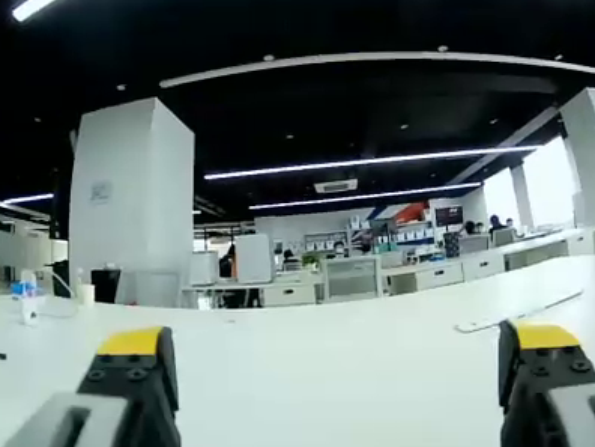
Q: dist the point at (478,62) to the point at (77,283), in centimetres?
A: Approximately 378.0 cm.
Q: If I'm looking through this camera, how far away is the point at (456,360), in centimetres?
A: Approximately 35.6 cm.
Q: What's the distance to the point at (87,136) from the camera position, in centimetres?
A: Approximately 299.4 cm.
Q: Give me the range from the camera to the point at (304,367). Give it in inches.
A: Approximately 17.4 in.
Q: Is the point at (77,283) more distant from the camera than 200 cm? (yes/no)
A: No.
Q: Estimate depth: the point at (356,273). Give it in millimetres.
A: Approximately 2430 mm.
